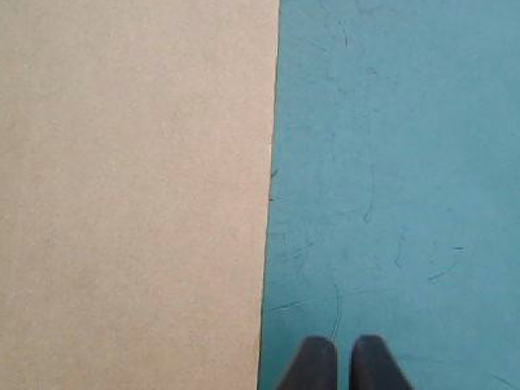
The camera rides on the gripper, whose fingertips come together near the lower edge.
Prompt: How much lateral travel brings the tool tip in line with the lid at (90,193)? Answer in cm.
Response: Left 10.4cm.

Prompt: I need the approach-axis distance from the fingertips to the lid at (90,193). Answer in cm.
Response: 15.2cm.

